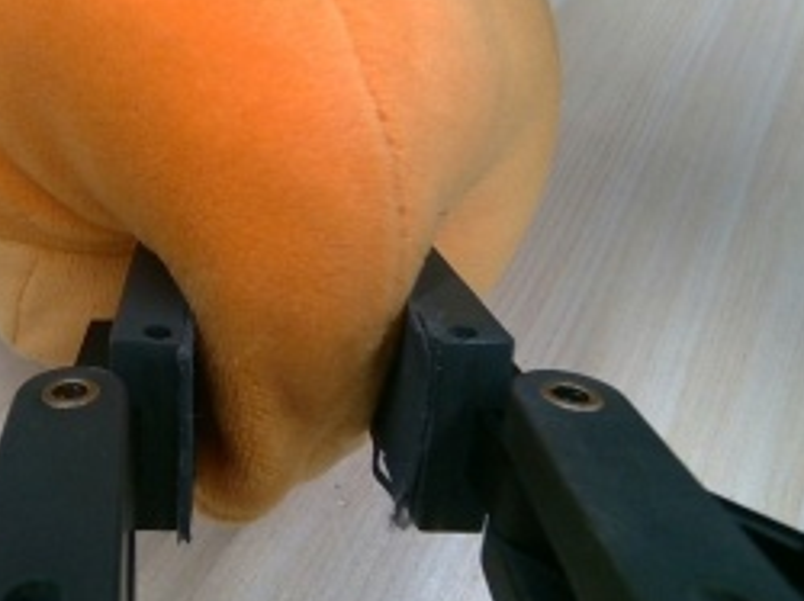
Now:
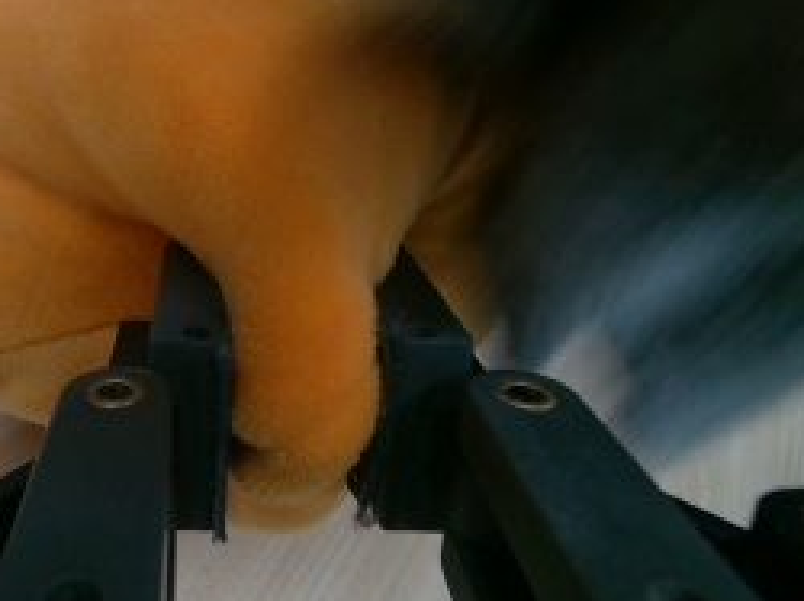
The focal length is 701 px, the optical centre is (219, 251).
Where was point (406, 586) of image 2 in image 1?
hidden
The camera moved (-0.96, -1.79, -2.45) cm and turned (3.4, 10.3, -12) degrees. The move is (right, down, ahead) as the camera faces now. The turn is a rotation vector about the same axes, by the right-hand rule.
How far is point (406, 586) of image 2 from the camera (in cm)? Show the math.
Match in image 1: hidden, so can't triangulate
Estimated depth ~ 18.6 cm
